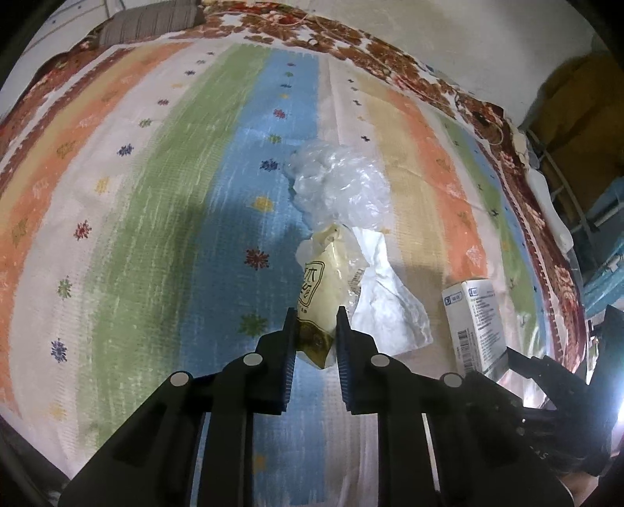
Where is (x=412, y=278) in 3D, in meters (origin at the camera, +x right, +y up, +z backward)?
(0.112, -0.024, -0.264)

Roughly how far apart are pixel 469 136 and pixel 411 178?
1.845 feet

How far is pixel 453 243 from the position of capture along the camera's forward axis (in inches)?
12.64

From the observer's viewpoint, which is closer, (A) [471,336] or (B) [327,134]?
(A) [471,336]

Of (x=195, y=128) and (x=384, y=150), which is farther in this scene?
(x=384, y=150)

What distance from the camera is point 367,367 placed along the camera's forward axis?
7.4 centimetres

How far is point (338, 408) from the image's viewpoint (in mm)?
172

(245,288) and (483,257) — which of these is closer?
(245,288)

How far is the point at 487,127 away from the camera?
692mm

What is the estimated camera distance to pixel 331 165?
0.208m

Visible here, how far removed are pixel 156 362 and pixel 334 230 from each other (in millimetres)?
165

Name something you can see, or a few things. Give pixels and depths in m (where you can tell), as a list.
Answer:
- crumpled clear plastic wad (340,183)
- creased white paper sheet (390,307): 0.228 m
- crinkly yellow wrapper (324,288): 0.119 m
- woven striped bedspread (163,203): 0.196 m

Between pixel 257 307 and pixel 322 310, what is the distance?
0.300 feet

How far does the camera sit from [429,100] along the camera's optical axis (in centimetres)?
61.7

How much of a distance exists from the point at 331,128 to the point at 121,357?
38.5cm

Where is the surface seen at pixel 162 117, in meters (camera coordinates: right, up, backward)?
(-0.212, 0.195, -0.238)

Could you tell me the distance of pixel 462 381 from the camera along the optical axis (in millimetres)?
59

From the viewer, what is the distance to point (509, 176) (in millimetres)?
655
